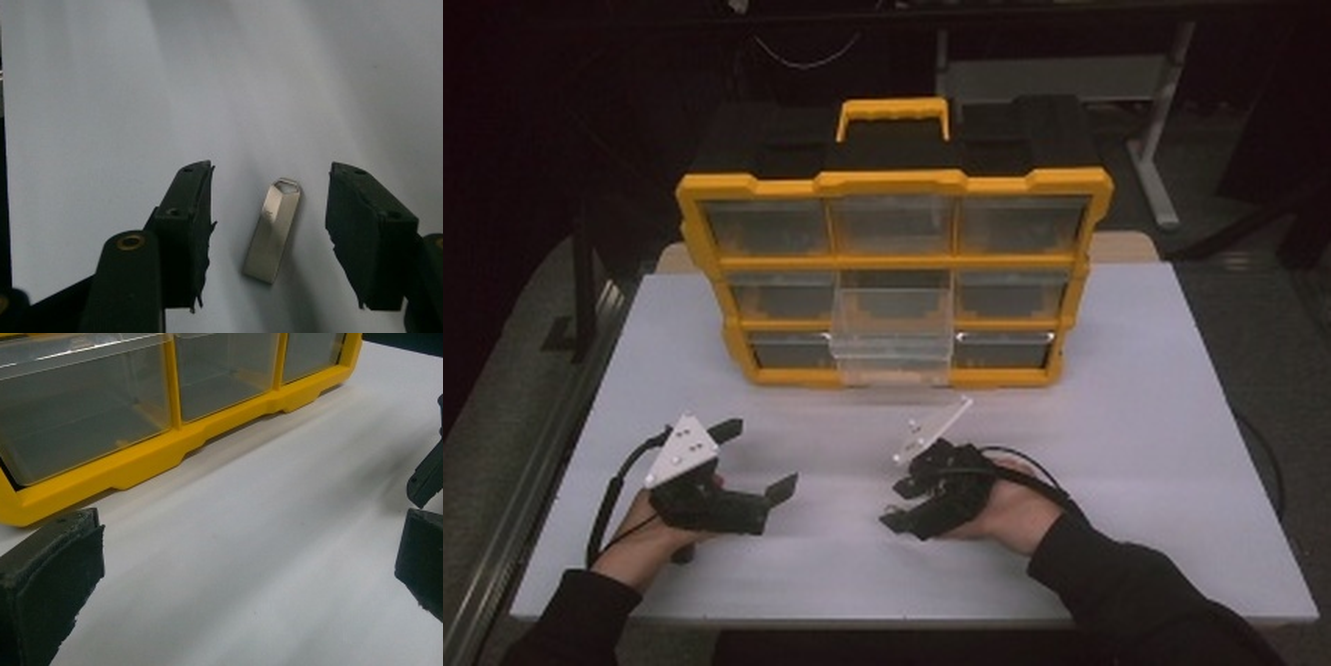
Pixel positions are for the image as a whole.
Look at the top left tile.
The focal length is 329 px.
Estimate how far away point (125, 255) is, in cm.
6.3
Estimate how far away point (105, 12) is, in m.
0.18
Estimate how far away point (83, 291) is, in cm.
6.4
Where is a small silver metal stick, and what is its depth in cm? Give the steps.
Position in the image: (272, 231)
Edges: (257, 277), (288, 179)
Apparent span = √((288 − 257)² + (277 − 179)²) = 103 px
True span ≈ 3.9 cm
Distance from the camera = focal length × true span ÷ apparent span = 329 × 3.9 ÷ 103 = 12.5 cm
